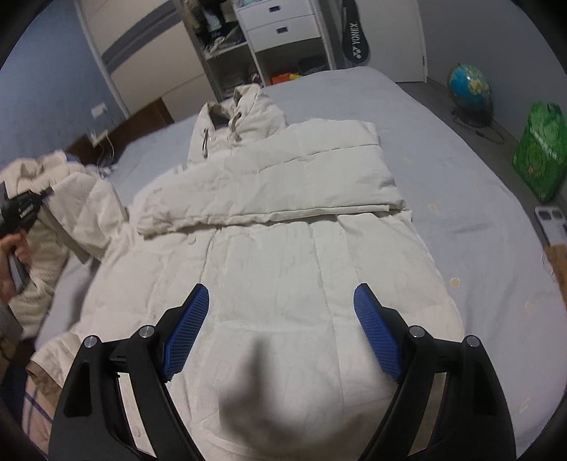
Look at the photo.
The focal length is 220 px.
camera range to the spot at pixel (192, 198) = 33 cm.
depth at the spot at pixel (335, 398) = 11 cm.
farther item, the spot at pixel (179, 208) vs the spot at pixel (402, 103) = The spot at pixel (402, 103).
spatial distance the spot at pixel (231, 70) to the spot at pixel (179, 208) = 183 cm.
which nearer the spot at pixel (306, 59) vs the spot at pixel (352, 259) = The spot at pixel (352, 259).
